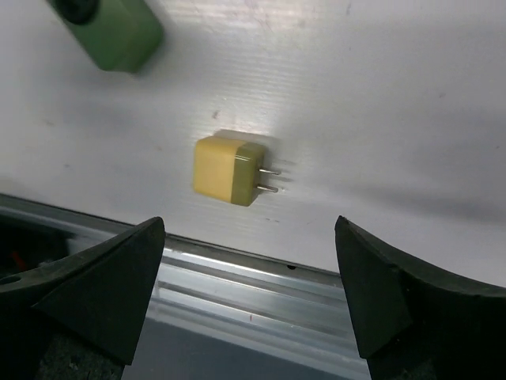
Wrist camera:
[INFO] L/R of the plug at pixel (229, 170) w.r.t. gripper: left
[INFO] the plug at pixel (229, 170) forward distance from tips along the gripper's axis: 6 centimetres
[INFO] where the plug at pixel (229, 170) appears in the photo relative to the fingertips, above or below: above
